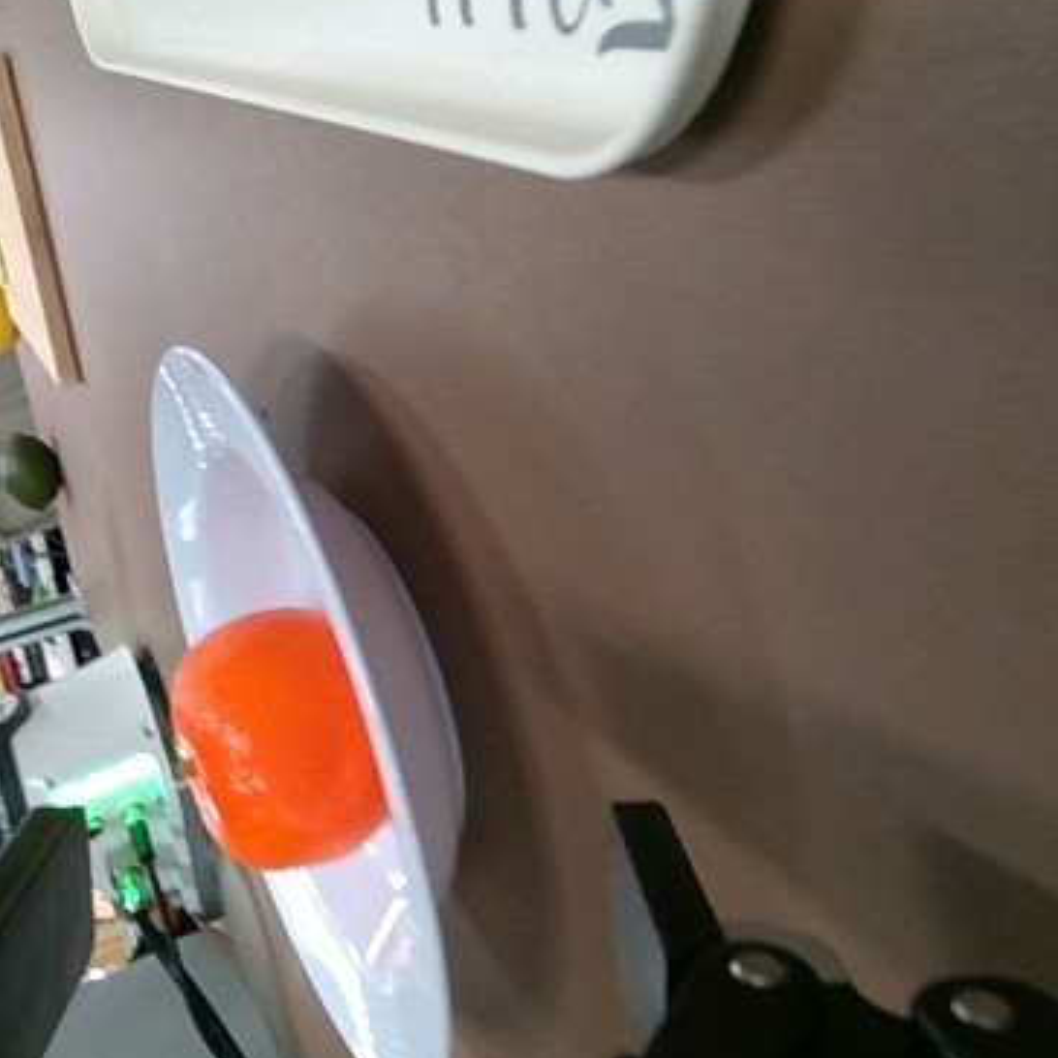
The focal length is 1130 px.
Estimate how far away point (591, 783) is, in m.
0.226
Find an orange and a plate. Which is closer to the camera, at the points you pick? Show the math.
Orange: at (277, 751), depth ≈ 29.1 cm
Plate: at (257, 539), depth ≈ 37.0 cm
Comparison: 29.1 < 37.0
Answer: orange
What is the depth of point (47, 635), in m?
1.628
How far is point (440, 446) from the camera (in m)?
0.255
